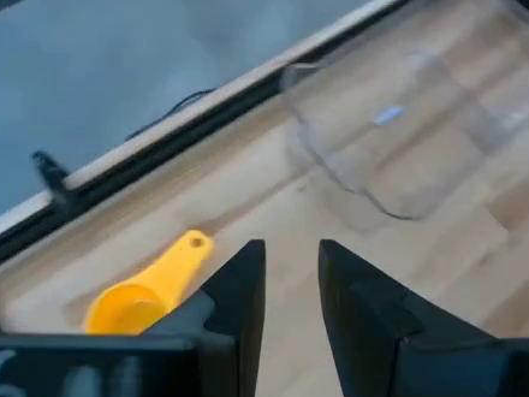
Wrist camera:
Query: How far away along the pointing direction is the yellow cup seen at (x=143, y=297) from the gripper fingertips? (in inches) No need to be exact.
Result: That'd be 8 in.
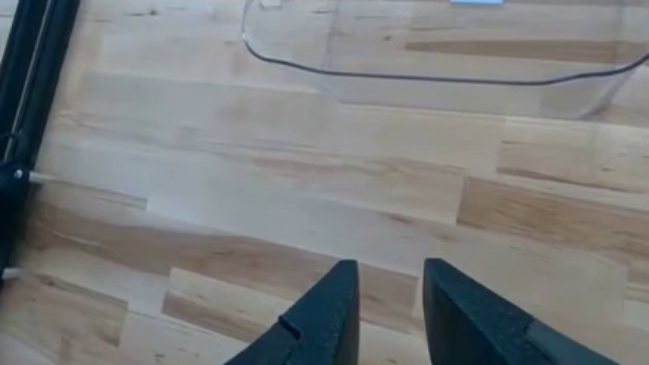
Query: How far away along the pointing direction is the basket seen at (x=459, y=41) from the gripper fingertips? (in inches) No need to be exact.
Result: That'd be 12 in.
